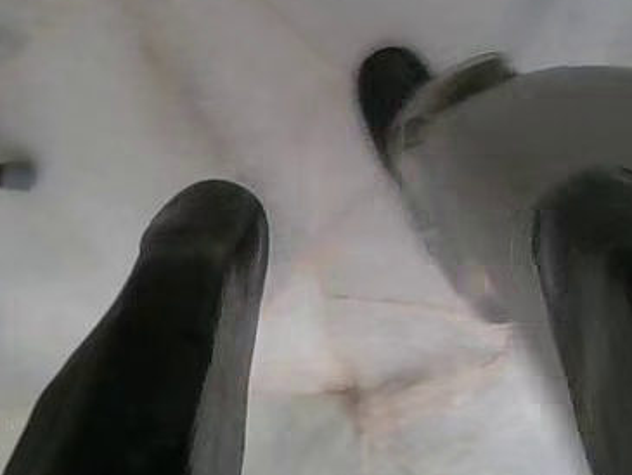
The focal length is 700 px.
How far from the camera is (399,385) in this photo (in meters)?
0.650

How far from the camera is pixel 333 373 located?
0.650 metres

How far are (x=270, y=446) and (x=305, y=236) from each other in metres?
0.209

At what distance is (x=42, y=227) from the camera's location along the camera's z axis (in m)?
0.628

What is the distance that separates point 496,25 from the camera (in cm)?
55.5

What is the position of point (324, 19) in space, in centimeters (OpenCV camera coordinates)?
(0.8, -17.7, 56.0)

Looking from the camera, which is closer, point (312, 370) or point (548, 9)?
point (548, 9)

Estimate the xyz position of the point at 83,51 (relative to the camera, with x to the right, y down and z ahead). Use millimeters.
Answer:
(-191, -154, 578)

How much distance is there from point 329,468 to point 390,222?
248mm

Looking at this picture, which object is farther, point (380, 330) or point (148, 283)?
point (380, 330)

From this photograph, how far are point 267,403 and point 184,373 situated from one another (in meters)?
0.615

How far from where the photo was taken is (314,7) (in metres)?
0.558

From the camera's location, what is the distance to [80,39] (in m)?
0.575

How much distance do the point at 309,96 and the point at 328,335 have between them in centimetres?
21.5

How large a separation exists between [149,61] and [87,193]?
0.129 metres

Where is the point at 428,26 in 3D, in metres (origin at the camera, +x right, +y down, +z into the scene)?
(0.093, -0.172, 0.558)

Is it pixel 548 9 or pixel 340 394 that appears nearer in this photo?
pixel 548 9

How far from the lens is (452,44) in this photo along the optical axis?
56.1 centimetres

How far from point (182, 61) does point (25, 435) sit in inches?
21.14

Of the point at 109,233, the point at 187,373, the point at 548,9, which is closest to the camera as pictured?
the point at 187,373

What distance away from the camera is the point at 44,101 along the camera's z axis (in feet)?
1.946

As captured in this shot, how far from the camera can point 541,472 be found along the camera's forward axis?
0.668 metres

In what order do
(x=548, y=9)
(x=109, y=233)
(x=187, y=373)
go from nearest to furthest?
(x=187, y=373) < (x=548, y=9) < (x=109, y=233)
